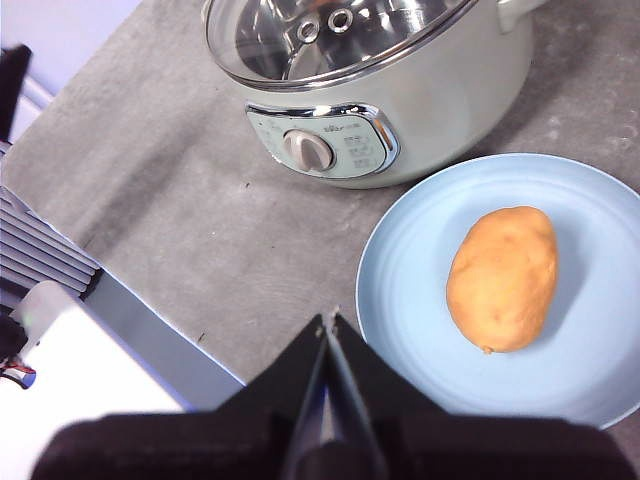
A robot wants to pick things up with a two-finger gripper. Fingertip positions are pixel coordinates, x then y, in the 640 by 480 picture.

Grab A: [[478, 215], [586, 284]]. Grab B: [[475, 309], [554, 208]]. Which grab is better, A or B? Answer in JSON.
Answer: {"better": "A", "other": "finger_hits_object"}

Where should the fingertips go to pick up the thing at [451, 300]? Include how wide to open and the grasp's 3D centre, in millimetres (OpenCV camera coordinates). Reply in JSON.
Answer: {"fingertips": [[443, 262], [572, 306]], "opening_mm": 81, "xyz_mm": [112, 28, 290]}

